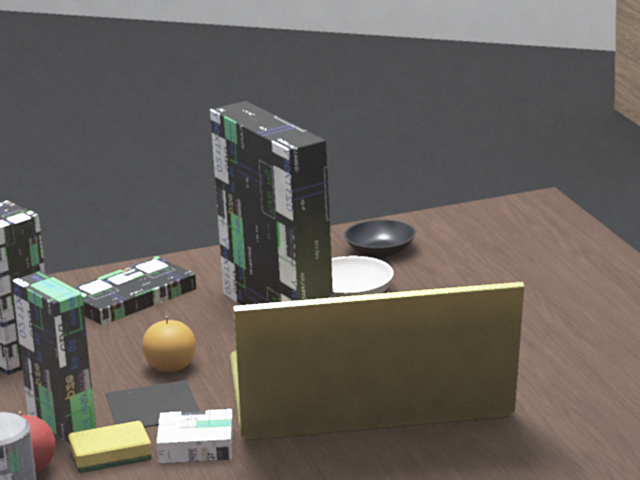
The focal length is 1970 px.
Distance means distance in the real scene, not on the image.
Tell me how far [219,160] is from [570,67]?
336.8 centimetres

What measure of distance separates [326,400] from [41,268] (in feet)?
1.444

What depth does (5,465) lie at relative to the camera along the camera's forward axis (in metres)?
2.115

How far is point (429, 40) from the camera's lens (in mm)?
6149

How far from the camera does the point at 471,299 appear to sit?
7.222ft

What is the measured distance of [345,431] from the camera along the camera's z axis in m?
2.318

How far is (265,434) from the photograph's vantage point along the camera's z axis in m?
2.307

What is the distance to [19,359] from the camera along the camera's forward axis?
8.208 feet

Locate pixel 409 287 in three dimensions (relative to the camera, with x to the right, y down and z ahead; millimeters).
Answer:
(122, 65, 2689)

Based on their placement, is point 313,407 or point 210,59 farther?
point 210,59

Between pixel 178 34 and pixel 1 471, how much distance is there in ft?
14.168

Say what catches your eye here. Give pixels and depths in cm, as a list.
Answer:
- bowl (360,276): 270.6 cm
- box (134,289): 266.6 cm

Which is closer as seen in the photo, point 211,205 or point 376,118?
point 211,205

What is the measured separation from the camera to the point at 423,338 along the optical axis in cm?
223.3

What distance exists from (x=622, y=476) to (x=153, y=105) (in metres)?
3.654

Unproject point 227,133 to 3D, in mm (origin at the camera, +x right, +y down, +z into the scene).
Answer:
(-121, -139, 2570)

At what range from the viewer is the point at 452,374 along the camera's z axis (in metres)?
2.276

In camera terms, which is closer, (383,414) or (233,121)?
(383,414)
